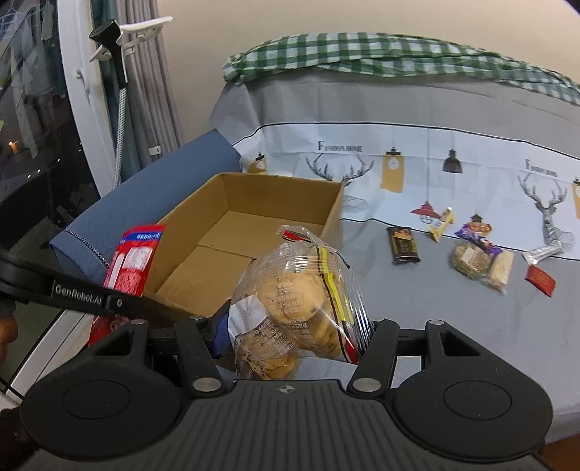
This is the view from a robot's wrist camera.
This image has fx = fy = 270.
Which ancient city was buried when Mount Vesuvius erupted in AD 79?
Pompeii
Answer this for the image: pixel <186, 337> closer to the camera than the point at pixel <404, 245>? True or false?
true
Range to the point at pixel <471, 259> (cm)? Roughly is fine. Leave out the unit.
44
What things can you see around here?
There is an open cardboard box, several small packaged items, a clear-wrapped golden-brown item, a bed-like surface with a deer-print cover, a checked green cloth and a curtain.
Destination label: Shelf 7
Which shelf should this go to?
Shelf 7
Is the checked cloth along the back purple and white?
No, the checked cloth along the back is green and white.
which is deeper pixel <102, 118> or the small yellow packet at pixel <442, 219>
pixel <102, 118>
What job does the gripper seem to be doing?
It seems to be moving small packaged items, perhaps packing them into the open box.
